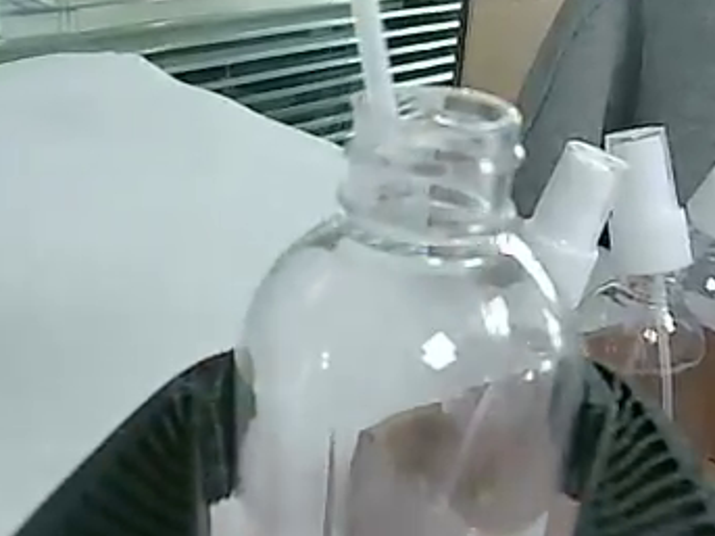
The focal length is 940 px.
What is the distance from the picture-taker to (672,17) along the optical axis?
0.478m

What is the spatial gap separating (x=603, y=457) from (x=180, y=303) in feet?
1.107

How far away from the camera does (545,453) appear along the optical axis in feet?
0.395

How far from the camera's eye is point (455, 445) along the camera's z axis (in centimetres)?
11.6

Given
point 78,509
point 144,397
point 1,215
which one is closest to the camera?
point 78,509

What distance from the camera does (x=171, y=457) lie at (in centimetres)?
10.7

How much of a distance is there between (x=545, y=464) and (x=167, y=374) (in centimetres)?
27.9

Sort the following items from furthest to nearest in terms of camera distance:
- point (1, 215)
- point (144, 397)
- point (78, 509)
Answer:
point (1, 215) > point (144, 397) > point (78, 509)

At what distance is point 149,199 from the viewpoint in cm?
51.7

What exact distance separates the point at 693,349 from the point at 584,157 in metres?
0.081

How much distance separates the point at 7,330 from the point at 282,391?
1.027ft

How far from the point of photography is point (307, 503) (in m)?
0.119

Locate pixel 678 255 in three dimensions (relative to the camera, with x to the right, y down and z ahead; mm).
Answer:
(91, -3, 260)

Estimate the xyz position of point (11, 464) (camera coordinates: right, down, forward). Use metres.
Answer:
(-0.117, 0.066, 0.331)

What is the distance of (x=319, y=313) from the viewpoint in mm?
115

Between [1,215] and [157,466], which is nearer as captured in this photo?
[157,466]

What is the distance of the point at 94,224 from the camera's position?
48.7 cm

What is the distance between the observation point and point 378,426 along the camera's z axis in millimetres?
114

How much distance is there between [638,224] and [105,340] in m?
0.234

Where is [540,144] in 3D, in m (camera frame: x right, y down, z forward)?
(0.110, -0.074, 0.554)

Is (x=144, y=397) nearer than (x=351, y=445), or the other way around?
(x=351, y=445)

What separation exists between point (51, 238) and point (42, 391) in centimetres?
12.4

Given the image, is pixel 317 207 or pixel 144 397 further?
pixel 317 207
